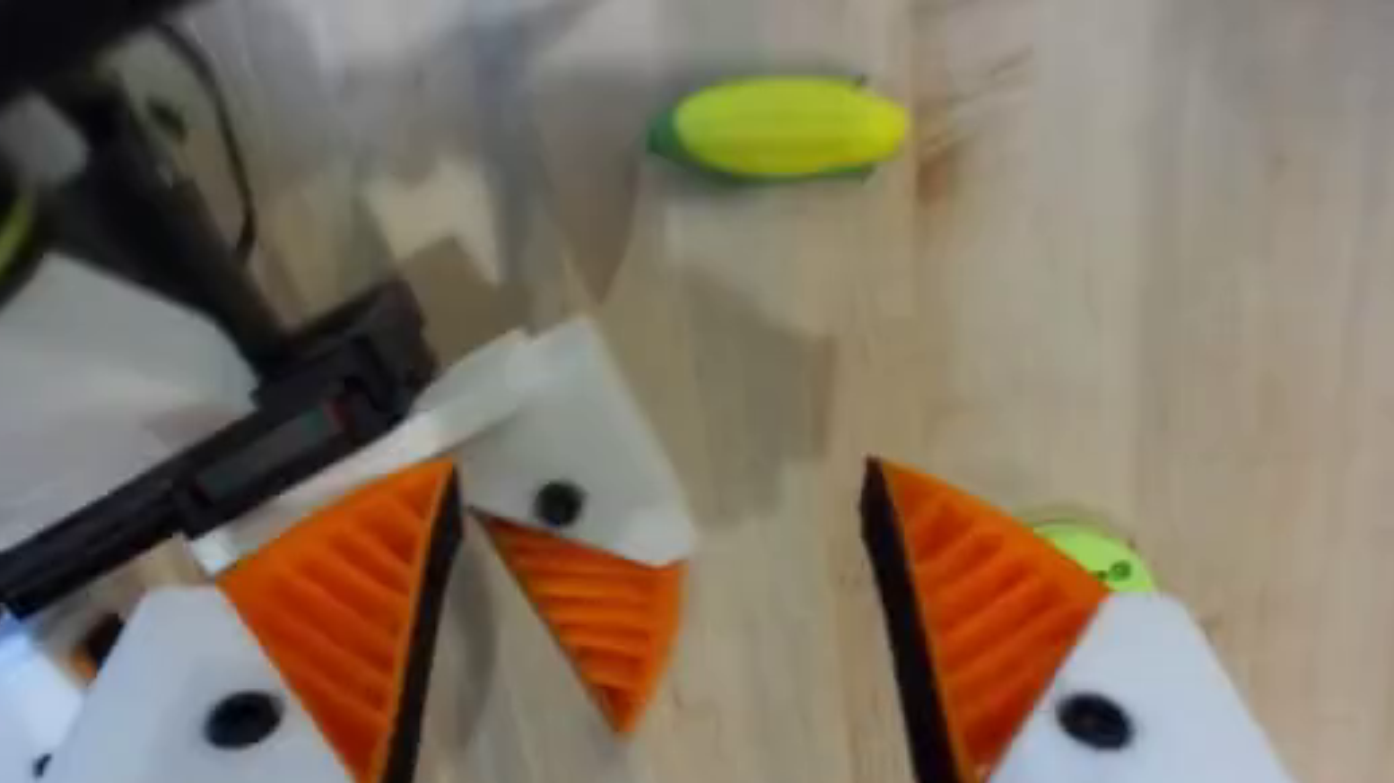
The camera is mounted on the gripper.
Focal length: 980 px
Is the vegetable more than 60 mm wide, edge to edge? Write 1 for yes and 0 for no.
0
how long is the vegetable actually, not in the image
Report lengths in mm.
about 89 mm
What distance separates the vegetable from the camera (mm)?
about 330 mm
